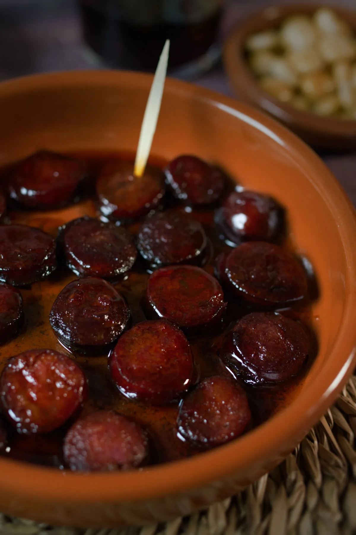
What is the distance between the camera and the glossy sausage slice at pixel [263, 274]? Reply in plain English.
Answer: The camera sees the glossy sausage slice at pixel [263, 274] at a depth of 27.3 cm.
camera to point [103, 101] distance pls
Reply in plain English.
Answer: From the lens, point [103, 101] is about 31.7 cm away.
How far is the wooden toothpick at pixel [152, 113] from me, looking through this camera? Reply in plain English.
Answer: Looking through the camera, the wooden toothpick at pixel [152, 113] is about 30.1 cm away.
Need depth of point [104, 377] from the camera. Reply in plain English.
Answer: The camera is separated from point [104, 377] by 25.1 cm.
is point [207, 67] more distant from the lens than point [89, 312]
Answer: yes
Tell me how far it is between point [104, 377] and the glossy sausage slice at pixel [263, 274]. Reply in plain English.
Answer: The glossy sausage slice at pixel [263, 274] lies at a distance from point [104, 377] of about 6.4 cm.
Estimate, in the real 3D scene, the distance from the wooden toothpick at pixel [152, 113] to point [89, 312]. Reply in plain English.
Answer: The wooden toothpick at pixel [152, 113] and point [89, 312] sit about 8.7 cm from each other.
